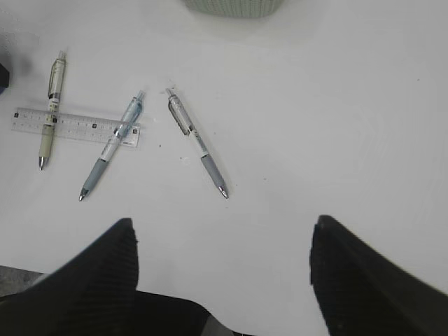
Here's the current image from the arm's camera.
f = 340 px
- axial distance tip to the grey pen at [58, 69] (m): 0.340
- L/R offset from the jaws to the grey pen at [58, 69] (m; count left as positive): 0.196
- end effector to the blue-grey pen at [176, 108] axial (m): 0.296
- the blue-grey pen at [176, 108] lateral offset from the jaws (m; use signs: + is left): 0.048
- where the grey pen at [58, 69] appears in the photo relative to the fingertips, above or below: above
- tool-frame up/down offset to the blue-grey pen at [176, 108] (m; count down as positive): 0.045
